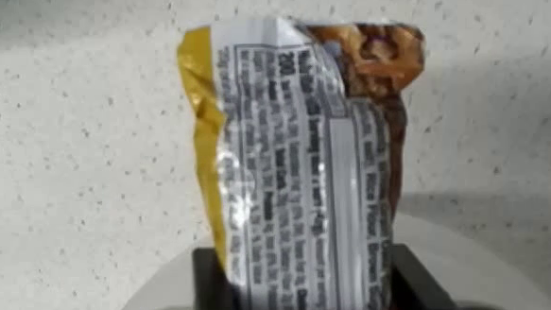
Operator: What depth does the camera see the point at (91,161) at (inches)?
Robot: About 12.7 in
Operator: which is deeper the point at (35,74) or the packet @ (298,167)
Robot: The point at (35,74)
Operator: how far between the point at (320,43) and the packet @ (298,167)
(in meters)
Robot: About 0.027 m
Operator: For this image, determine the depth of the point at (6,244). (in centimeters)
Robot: About 34.1 cm
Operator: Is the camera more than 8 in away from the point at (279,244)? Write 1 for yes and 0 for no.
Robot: 0
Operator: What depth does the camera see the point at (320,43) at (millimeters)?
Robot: About 147 mm
